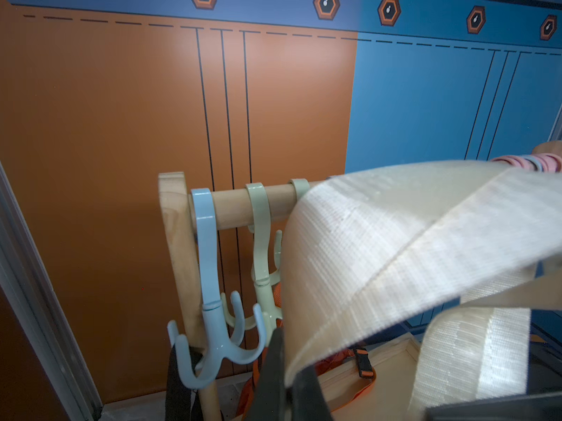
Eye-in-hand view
Judging by eye, the surface at (132, 383) is 60.8cm from the camera.
Measured point to point, the surface at (77, 161) and the surface at (134, 349) are 41.7cm apart.
Comparing the surface at (77, 161) with the surface at (475, 388), the object at greater depth is the surface at (77, 161).
